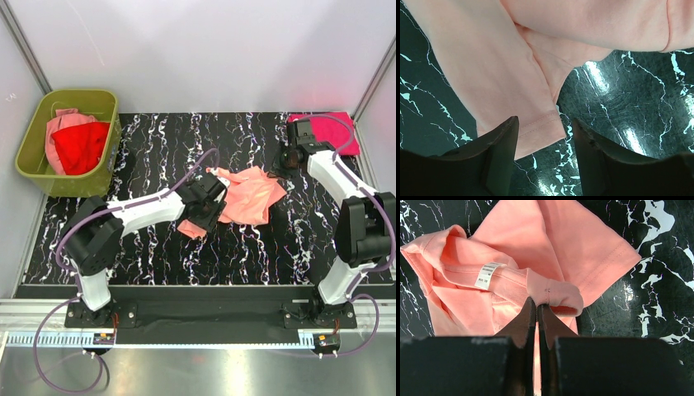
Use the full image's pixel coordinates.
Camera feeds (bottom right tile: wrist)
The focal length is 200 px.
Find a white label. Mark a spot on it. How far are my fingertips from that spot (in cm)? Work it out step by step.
Where the fingertips would meet: pixel (536, 302), depth ≈ 14.9 cm
White label: pixel (487, 276), depth ≈ 20.1 cm
Ahead = object depth - fingertip depth = 20.1 - 14.9 = 5.2 cm
Right of the fingertips ≈ -5.0 cm
Down from the fingertips ≈ -2.0 cm
Distance = √(ahead² + right² + down²) = √(5.2² + (-5.0)² + (-2.0)²) = 7.5 cm
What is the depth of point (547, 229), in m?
0.216
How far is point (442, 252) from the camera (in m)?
0.228
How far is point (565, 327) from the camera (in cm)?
9.0
